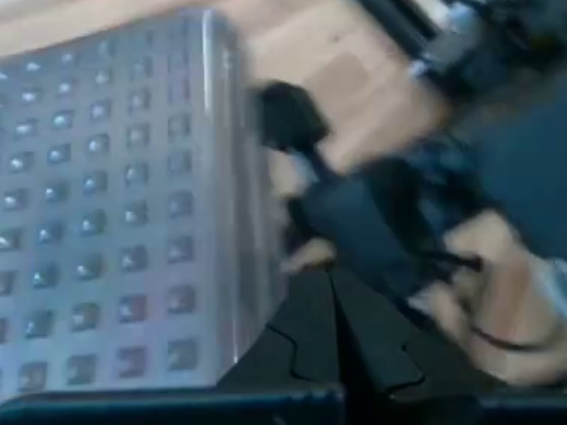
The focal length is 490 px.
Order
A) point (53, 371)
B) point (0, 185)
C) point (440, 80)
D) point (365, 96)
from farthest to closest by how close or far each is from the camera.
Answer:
point (440, 80) > point (365, 96) > point (0, 185) > point (53, 371)

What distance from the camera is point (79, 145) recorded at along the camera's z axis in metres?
0.15

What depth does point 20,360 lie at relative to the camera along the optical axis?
0.417ft

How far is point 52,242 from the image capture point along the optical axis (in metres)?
0.14

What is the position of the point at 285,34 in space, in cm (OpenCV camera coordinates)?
(0.2, -17.2, 47.1)

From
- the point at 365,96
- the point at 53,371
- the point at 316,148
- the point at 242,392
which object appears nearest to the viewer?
the point at 242,392

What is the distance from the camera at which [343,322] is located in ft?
0.27

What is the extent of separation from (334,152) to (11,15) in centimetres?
26.2

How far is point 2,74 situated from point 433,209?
179mm

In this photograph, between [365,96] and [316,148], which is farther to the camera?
[365,96]

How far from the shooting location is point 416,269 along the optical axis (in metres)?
0.20

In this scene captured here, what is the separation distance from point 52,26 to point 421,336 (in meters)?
0.35

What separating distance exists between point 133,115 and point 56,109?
0.085 ft

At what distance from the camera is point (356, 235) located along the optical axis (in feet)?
0.69

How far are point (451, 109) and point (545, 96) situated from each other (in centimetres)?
42.8

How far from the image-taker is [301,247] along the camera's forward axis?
0.842 ft

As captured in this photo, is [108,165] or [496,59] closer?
[108,165]

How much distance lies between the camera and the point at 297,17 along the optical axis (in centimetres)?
49.4

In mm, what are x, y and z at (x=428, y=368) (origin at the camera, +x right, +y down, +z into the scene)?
(19, 21, 64)

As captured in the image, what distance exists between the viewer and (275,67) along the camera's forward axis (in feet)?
1.45

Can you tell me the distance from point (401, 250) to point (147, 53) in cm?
12.2

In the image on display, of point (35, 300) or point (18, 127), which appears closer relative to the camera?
point (35, 300)

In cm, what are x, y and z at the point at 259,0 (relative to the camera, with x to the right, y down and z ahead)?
(-2.3, -20.6, 47.4)
